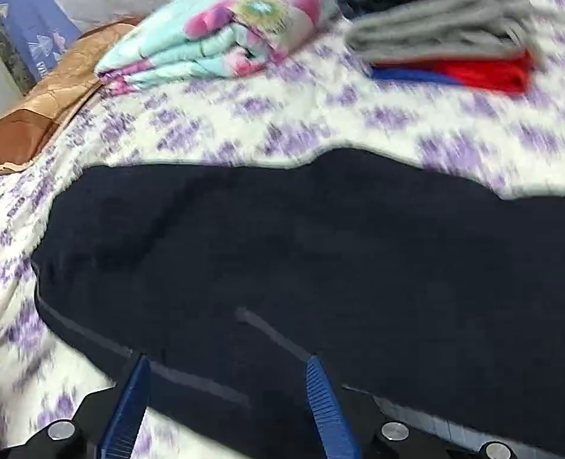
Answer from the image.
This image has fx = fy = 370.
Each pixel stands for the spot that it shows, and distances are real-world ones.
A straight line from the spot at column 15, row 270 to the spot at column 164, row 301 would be 26.0 centimetres long.
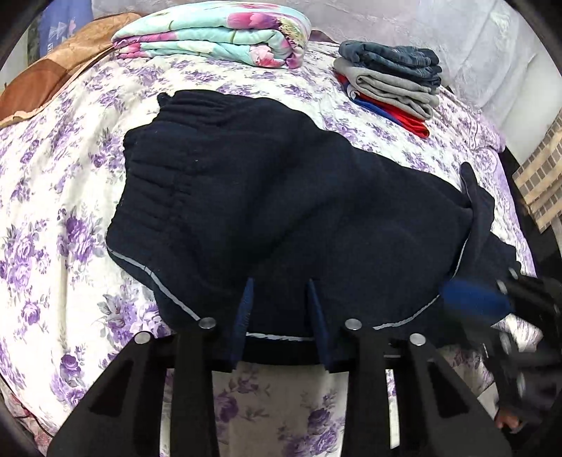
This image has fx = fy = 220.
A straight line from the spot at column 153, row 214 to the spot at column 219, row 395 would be 10.3 centimetres long.
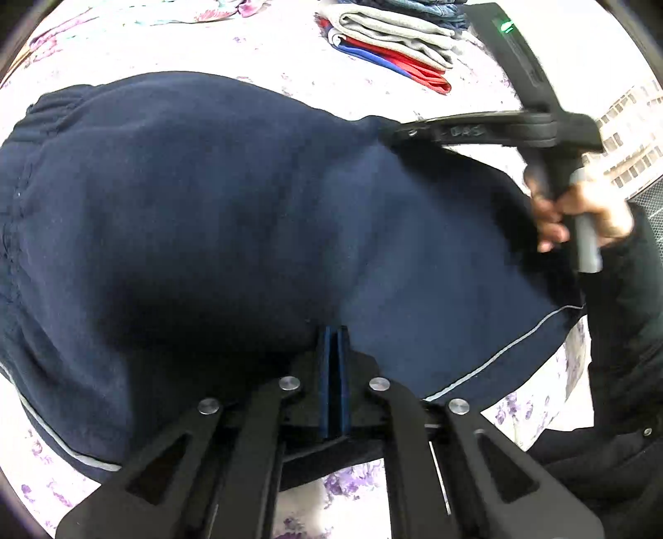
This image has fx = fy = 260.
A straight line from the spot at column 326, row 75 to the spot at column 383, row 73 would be 11.6 centimetres long.
